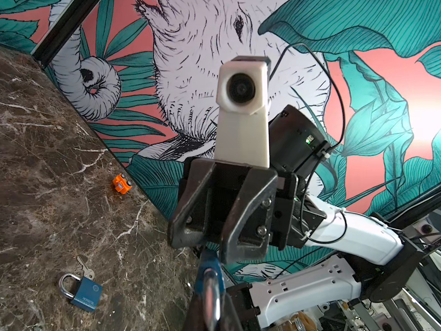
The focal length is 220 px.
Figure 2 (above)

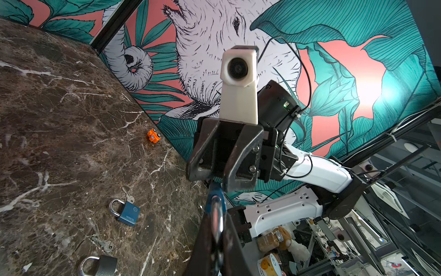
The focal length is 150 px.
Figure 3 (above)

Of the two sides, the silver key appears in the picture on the left.
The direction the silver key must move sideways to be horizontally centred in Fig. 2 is right.
